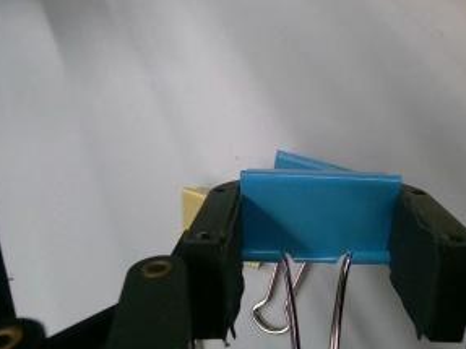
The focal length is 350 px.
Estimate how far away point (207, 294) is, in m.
0.066
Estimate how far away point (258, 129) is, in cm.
18.6
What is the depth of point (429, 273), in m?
0.068
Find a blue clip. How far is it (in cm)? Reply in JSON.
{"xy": [317, 206], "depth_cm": 8.0}
